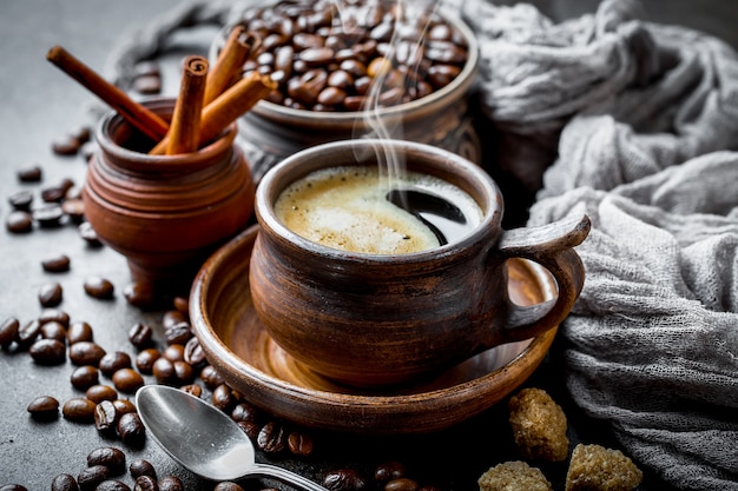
Judging by eye, the surface at 637,78 is 63.8 cm from the camera.
The clay pot located at 391,120 lies at a distance from the surface at 637,78 of about 15.6 cm.
In the real scene, the ceramic saucer located at 335,399 and the bundle of cinnamon sticks located at 192,99 are separated by 14.7 cm, point to point.
Of the two, the clay pot located at 391,120 and the brown clay mug, the one nearest the camera is the brown clay mug.
From the viewpoint of this photo, the bundle of cinnamon sticks is 50.8 cm away.
From the viewpoint of this photo, the ceramic saucer is 44.5 cm away.
In terms of distance to the camera, between the surface at 544,405 and the surface at 416,124 the larger belongs to the surface at 416,124.
